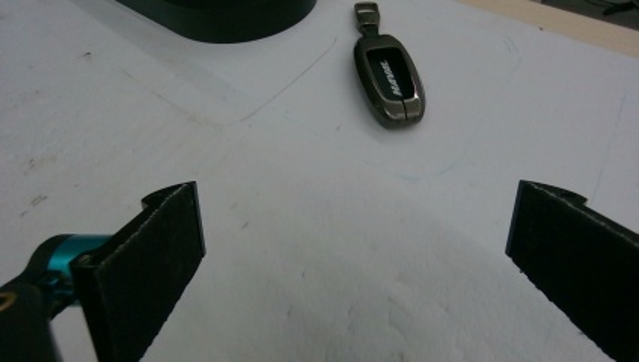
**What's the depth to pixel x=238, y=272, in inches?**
It's about 6.5 in away.

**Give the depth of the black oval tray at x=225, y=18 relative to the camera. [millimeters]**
Maybe 258 mm.

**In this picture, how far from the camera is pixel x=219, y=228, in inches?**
The camera is 7.1 in from pixel x=219, y=228.

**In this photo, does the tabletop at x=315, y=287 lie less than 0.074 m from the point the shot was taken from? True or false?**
False.

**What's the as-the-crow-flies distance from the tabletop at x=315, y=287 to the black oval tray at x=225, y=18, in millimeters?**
That's roughly 218 mm.

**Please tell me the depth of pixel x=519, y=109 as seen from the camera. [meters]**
Pixel x=519, y=109 sits about 0.222 m away.

